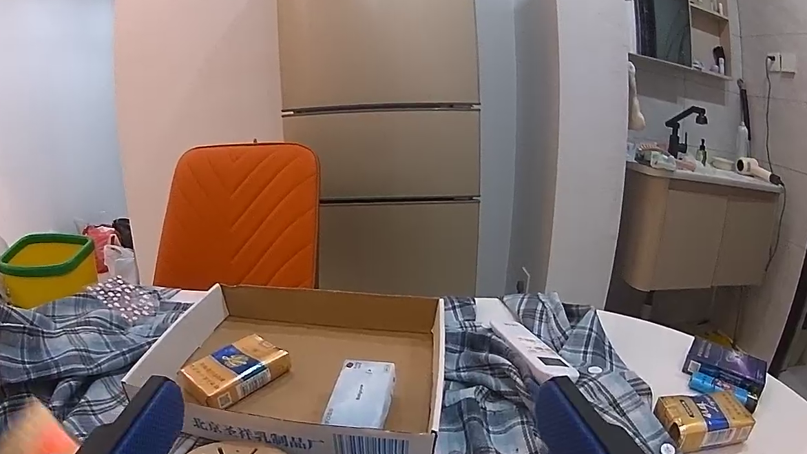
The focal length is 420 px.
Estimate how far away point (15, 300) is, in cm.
41.3
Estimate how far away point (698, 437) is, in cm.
22.1
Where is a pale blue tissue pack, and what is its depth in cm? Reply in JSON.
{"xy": [361, 393], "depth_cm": 30.0}
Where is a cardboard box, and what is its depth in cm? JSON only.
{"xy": [416, 446], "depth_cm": 25.0}
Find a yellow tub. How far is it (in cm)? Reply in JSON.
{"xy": [48, 271], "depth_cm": 41.2}
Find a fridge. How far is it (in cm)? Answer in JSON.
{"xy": [379, 67], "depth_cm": 101.7}
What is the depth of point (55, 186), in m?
2.577
